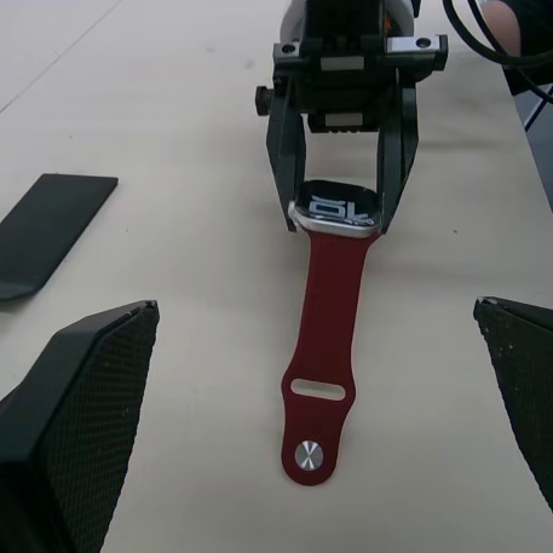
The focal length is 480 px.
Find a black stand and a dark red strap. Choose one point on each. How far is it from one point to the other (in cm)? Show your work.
Black stand: at (26, 248), depth ≈ 29.2 cm
Dark red strap: at (322, 355), depth ≈ 19.9 cm
Difference in the image plane ≈ 18.2 cm
Depth difference = 29.2 - 19.9 = 9.3 cm
Total distance = √(difference in the image plane² + depth difference²) = √(18.2² + 9.3²) = 20.4 cm
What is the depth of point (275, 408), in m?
0.196
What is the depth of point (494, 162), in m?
0.309
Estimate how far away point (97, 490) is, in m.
0.070
